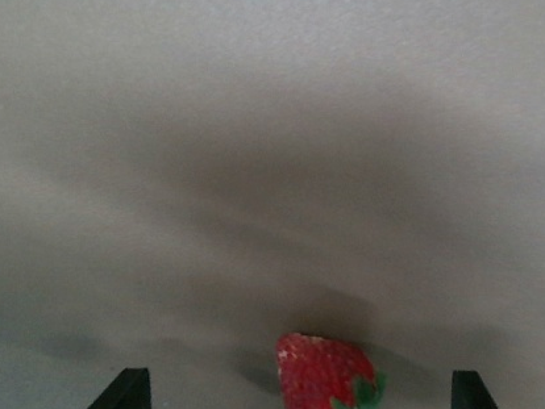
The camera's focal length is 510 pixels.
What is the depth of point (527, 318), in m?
0.167
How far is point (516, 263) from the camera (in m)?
0.161
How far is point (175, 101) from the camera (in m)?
0.143
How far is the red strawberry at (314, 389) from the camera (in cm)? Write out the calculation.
Actual size ≈ 3.1 cm
Endpoints: (280, 384), (378, 401)
Apparent size = sqrt((378 - 280)^2 + (401 - 384)^2) = 99 px
Distance = focal length * actual size / apparent size = 510 * 3.1 / 99 = 16.0 cm
